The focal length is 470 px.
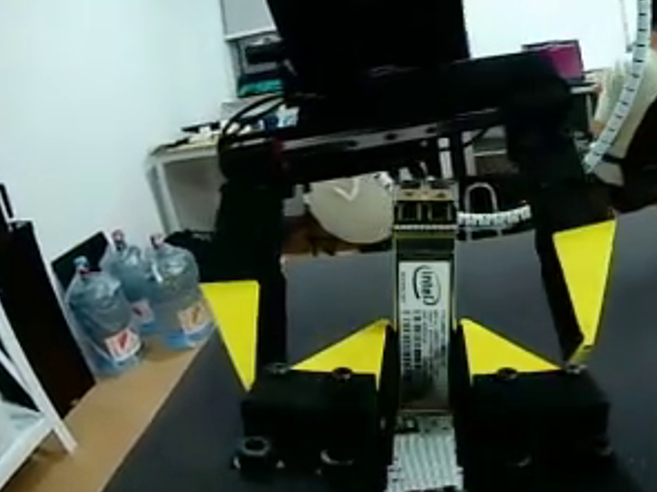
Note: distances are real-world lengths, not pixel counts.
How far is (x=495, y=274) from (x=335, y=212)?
1.35 m

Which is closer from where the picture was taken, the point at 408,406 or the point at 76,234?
the point at 408,406

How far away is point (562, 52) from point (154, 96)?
2.48 meters

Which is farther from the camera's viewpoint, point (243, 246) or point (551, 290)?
point (243, 246)

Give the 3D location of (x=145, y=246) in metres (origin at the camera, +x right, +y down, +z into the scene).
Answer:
(-1.094, 0.041, 2.667)

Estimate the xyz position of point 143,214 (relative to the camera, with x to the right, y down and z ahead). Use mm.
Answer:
(-1109, -140, 2653)

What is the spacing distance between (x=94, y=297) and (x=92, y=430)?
53.9cm

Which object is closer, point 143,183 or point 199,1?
point 143,183

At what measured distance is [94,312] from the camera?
5.730ft

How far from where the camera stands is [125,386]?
5.688 ft

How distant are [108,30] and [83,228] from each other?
3.616 feet

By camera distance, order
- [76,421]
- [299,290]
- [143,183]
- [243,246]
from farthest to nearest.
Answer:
1. [143,183]
2. [76,421]
3. [299,290]
4. [243,246]

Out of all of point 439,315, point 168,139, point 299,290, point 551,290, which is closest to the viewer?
point 439,315

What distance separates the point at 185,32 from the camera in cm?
297.3

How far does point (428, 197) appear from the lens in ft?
0.34

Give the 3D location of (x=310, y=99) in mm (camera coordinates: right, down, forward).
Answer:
(-8, -56, 175)

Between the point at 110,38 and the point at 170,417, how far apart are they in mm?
2539

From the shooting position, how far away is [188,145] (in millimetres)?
2647

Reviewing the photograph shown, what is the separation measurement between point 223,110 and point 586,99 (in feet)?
8.16

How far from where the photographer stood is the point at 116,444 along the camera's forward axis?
1.42 metres

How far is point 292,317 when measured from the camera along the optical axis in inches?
22.07

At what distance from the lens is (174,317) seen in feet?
6.32

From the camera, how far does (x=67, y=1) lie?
1.94 metres
